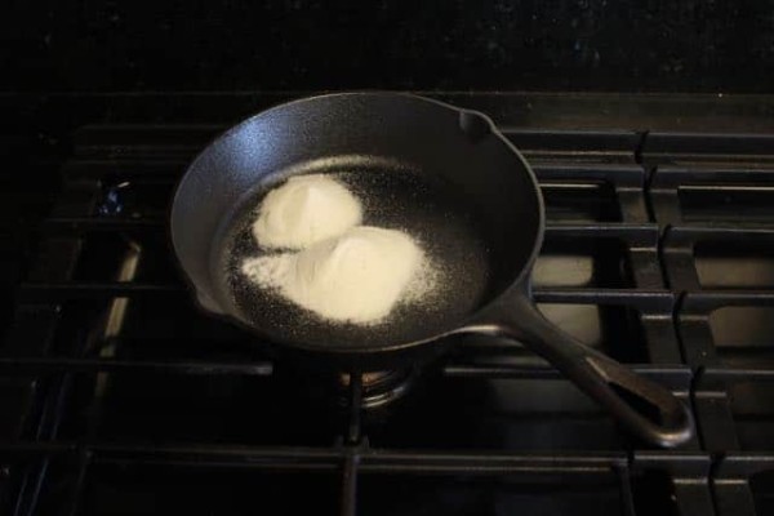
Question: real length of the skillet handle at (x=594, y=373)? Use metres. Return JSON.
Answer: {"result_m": 0.142}

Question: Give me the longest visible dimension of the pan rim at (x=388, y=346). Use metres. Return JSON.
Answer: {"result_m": 0.237}

